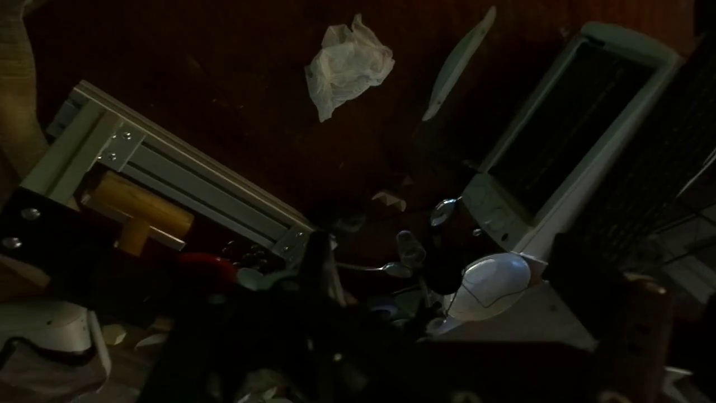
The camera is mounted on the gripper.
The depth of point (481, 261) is 0.91 m.
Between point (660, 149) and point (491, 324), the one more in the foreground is point (660, 149).
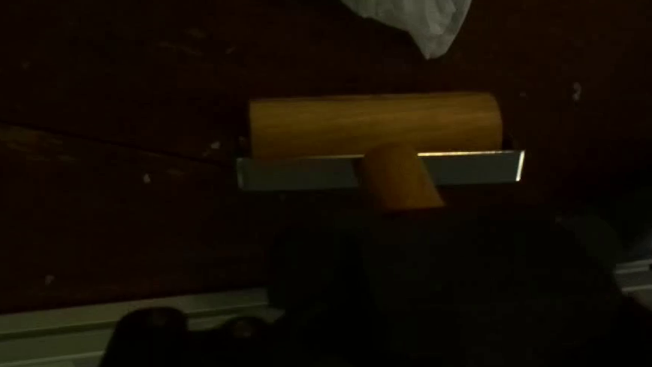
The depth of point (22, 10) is 0.23 m.
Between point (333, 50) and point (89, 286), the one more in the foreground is point (333, 50).
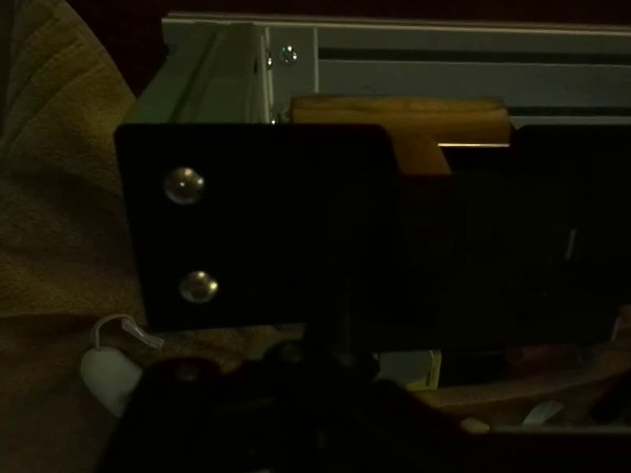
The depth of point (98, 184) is 0.45 m.
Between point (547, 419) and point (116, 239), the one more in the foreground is point (116, 239).
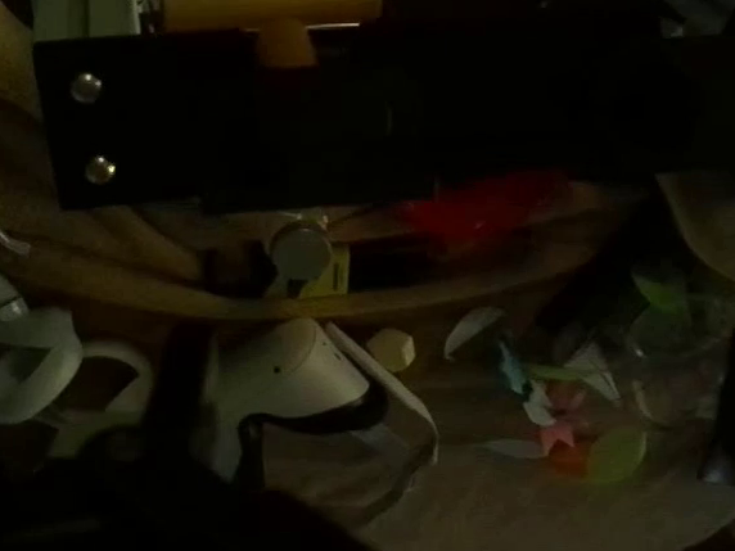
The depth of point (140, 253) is 0.74 m.
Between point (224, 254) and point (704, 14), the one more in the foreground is point (704, 14).
